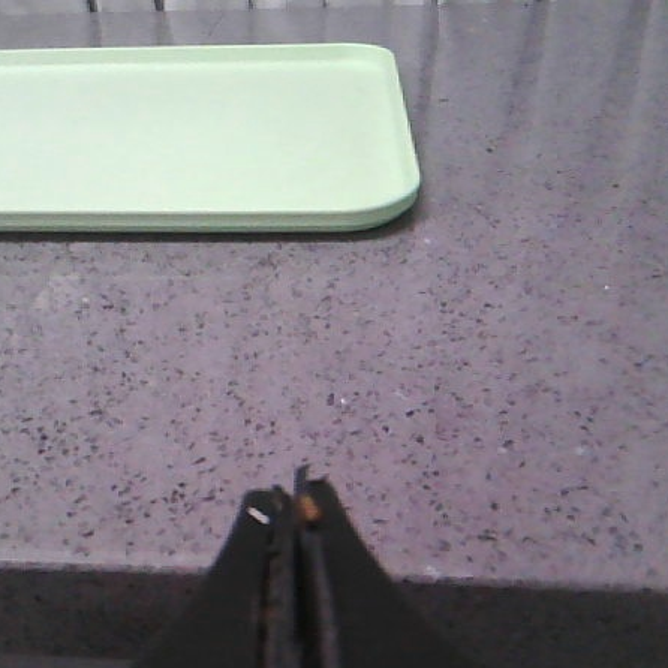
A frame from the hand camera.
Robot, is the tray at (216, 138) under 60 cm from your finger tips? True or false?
True

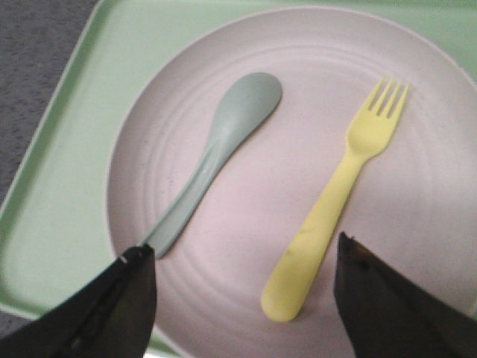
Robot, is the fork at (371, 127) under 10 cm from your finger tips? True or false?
False

